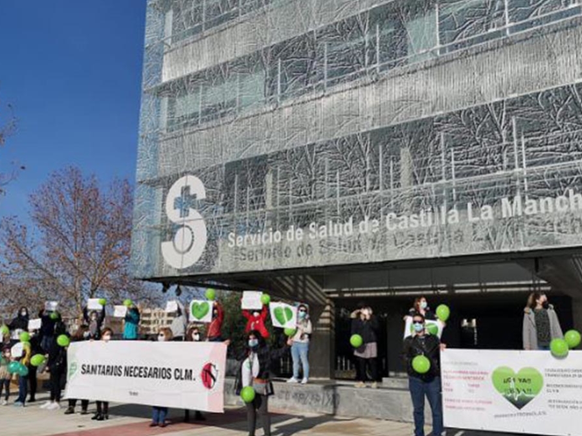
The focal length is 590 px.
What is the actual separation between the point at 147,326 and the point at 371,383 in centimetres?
5703

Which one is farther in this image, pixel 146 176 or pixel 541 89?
pixel 146 176

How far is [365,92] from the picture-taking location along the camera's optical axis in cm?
1724

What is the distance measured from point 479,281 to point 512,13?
800 cm

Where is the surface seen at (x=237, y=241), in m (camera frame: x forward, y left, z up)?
(18.94, 1.70, -0.76)

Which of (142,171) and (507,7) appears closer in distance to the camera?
(507,7)

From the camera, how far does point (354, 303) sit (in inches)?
928

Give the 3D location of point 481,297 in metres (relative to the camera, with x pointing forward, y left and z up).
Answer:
(20.42, -6.52, -2.72)

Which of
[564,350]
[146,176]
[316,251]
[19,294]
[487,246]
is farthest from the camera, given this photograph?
[19,294]

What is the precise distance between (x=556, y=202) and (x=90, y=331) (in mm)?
11246

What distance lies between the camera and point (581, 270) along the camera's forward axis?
1577 centimetres

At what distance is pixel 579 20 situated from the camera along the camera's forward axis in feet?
46.6

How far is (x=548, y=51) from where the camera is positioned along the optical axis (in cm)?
1446

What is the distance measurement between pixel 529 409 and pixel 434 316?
9.83 ft

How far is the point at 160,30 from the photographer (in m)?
23.4

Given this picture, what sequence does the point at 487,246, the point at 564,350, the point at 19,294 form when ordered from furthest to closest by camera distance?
the point at 19,294 → the point at 487,246 → the point at 564,350

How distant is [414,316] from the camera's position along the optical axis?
971 cm

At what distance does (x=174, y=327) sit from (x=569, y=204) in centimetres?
991

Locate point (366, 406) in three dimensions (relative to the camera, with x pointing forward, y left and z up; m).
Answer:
(11.88, -1.51, -3.77)

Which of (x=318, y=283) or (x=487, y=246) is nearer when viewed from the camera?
(x=487, y=246)

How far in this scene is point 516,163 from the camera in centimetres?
1423

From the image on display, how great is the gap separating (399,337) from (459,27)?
12.4 metres

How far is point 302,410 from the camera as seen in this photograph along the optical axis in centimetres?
1269
